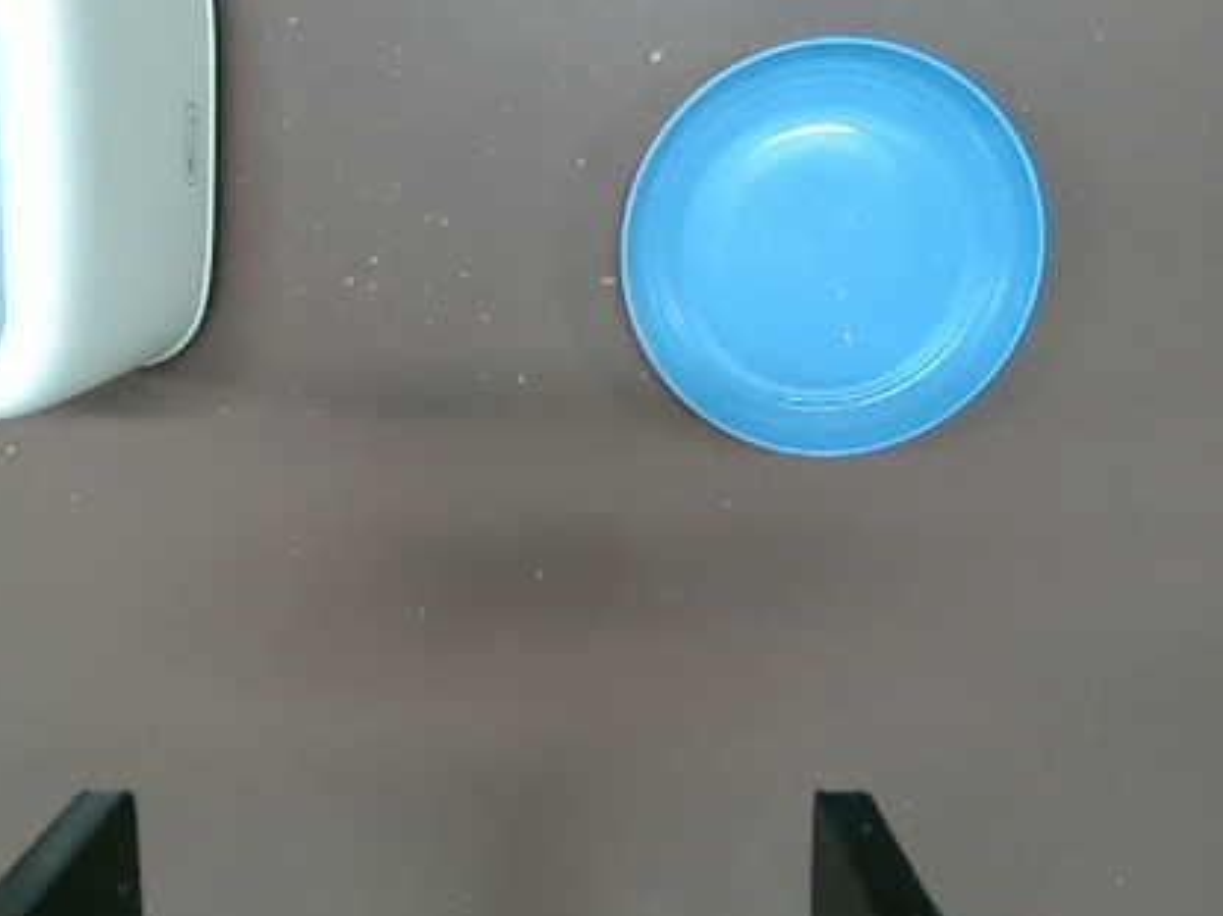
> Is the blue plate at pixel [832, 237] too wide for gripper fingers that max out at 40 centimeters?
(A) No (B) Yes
(A) No
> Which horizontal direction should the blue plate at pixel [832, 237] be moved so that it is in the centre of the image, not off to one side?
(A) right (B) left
(B) left
